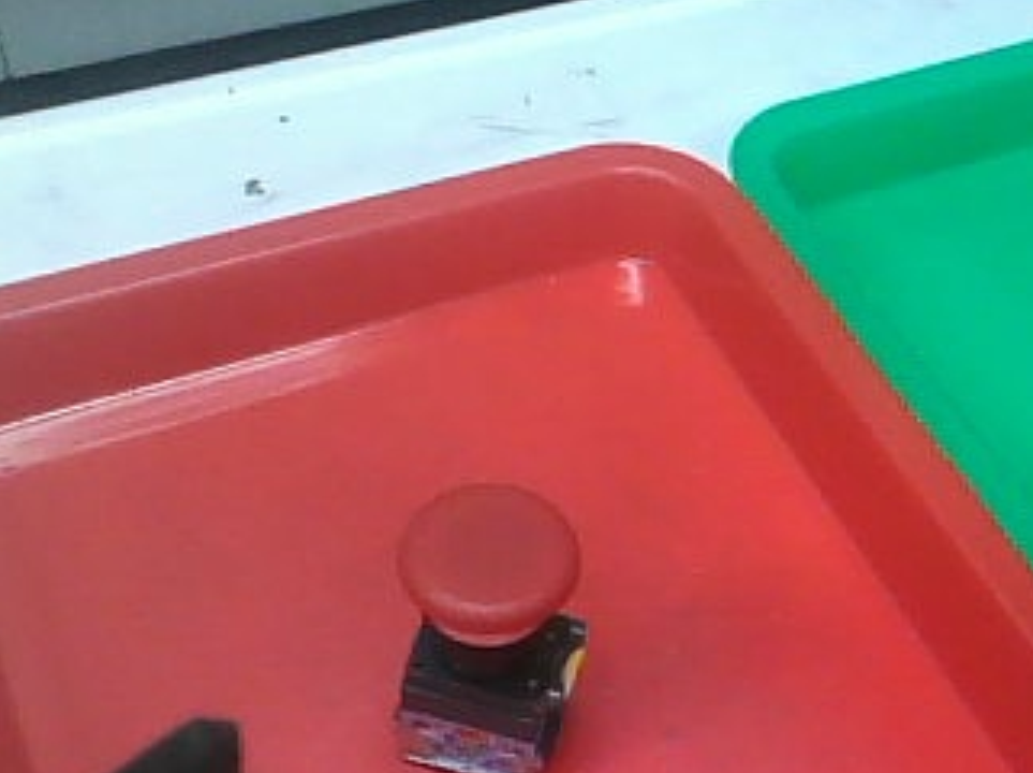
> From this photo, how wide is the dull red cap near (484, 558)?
About 3.6 cm.
